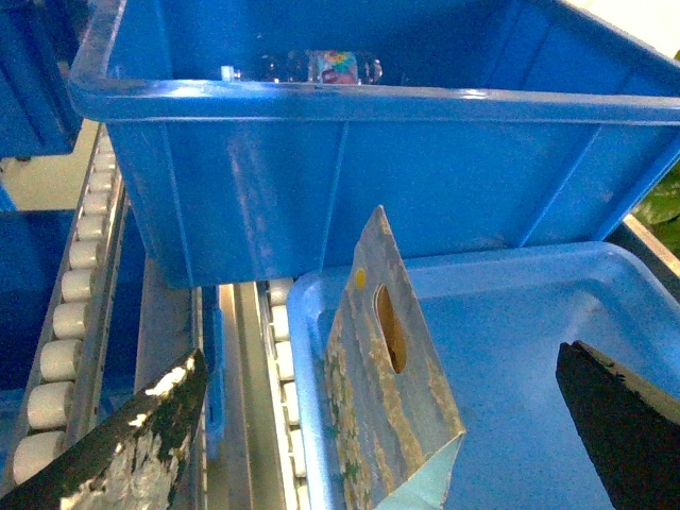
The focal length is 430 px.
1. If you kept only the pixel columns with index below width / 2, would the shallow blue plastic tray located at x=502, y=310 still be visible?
no
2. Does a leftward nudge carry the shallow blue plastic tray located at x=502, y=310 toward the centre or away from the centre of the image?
toward the centre
